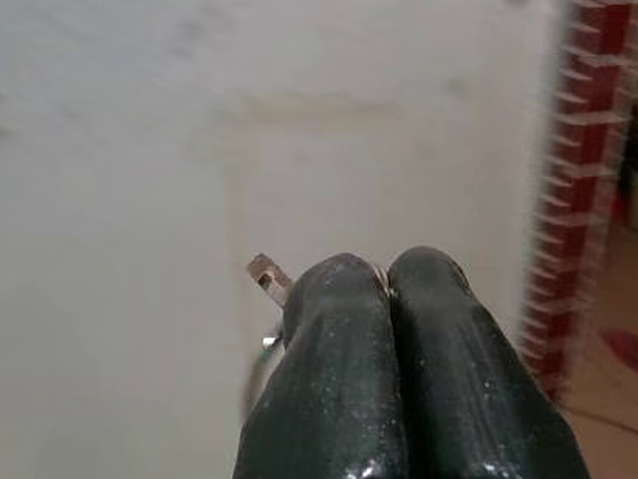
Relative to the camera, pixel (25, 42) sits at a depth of 44 centimeters.
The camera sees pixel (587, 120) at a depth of 55 centimeters.
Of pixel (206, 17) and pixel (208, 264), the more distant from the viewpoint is pixel (208, 264).
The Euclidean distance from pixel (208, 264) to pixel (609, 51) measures 39 centimeters.
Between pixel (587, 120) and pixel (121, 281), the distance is 43 centimeters.
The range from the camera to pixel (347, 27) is 50 centimeters.
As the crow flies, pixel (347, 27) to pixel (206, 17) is 11 centimeters.
